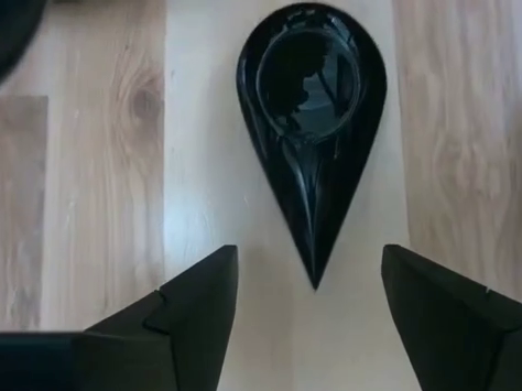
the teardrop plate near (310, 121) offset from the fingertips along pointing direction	2.6 cm.
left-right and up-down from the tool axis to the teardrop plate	0.0 cm left, then 4.0 cm up.
